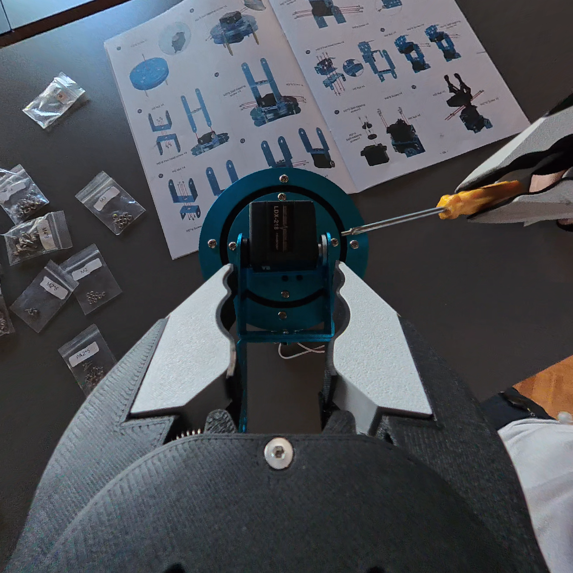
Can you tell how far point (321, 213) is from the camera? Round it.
7 inches
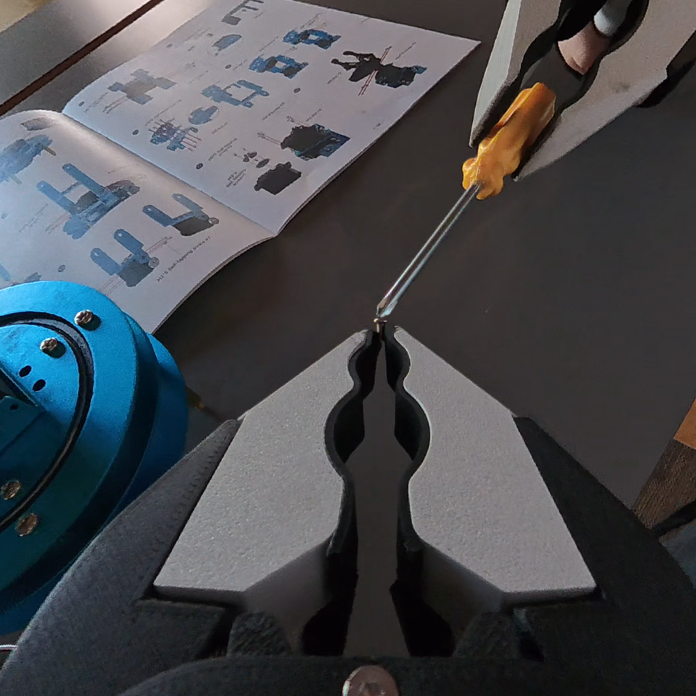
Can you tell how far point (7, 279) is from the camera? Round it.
12 inches
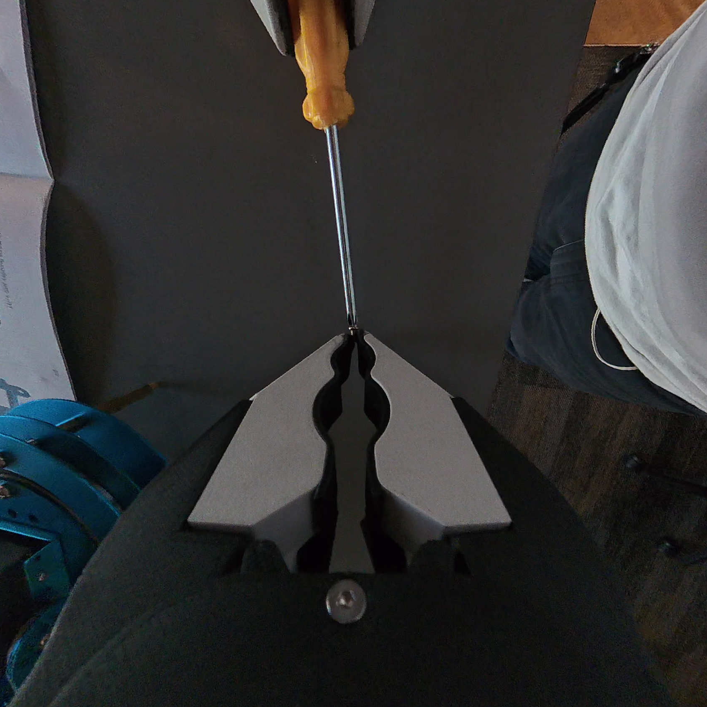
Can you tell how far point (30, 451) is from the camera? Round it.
5 inches
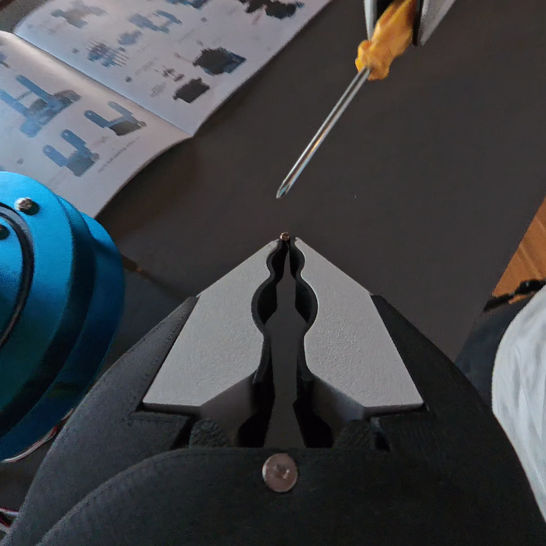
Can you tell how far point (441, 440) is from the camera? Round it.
2 inches
